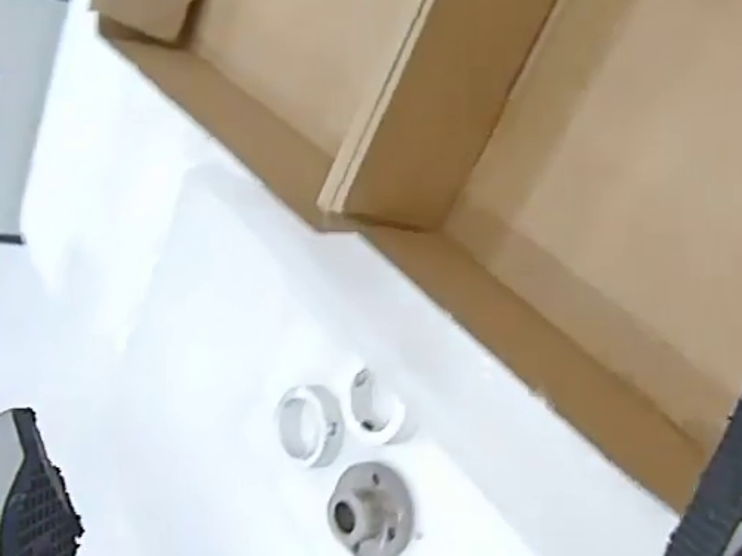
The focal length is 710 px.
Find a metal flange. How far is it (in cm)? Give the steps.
Position in the image: (373, 509)
Endpoints: (342, 542), (404, 481)
Span in pixels = √((404 - 342)² + (542 - 481)²) = 87 px
Actual span ≈ 4.6 cm
Distance = focal length × actual span / span in pixels = 710 × 4.6 / 87 = 37.5 cm
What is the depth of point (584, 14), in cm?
30.3
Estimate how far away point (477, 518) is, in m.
0.350
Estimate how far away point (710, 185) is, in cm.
26.6
